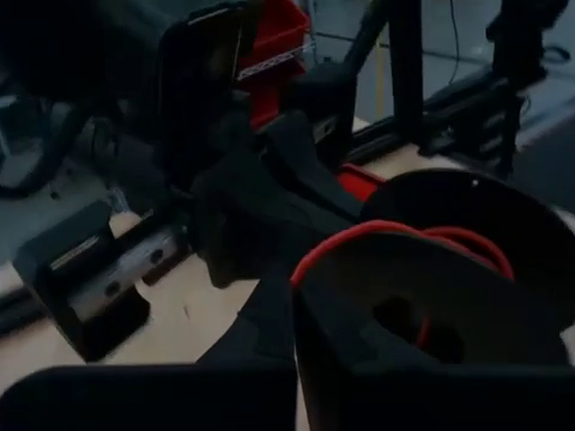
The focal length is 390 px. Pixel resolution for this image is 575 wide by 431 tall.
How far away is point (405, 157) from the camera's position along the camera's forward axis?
2.005 feet

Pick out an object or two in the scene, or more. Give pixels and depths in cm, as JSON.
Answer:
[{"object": "black spool", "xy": [474, 290], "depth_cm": 9.7}]

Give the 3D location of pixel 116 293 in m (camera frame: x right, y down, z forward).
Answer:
(-0.063, 0.029, 0.138)

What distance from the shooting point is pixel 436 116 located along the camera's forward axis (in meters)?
0.641

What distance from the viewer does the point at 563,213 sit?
0.443 meters

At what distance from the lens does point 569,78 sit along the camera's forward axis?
228.3cm

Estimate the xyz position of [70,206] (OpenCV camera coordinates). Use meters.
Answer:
(-1.453, -0.060, 2.481)

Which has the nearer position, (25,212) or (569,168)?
(569,168)

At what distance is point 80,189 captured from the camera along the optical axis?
2.655m

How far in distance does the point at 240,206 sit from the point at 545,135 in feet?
7.089

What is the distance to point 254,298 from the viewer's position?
8.3 cm

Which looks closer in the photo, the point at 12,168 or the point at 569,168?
the point at 569,168

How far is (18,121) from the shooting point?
2.439 meters

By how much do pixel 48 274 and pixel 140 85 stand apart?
0.078m

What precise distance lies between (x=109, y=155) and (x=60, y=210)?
270.6 cm

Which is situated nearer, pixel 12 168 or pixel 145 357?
pixel 145 357

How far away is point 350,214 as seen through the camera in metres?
0.152

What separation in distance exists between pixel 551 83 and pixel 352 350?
2779mm
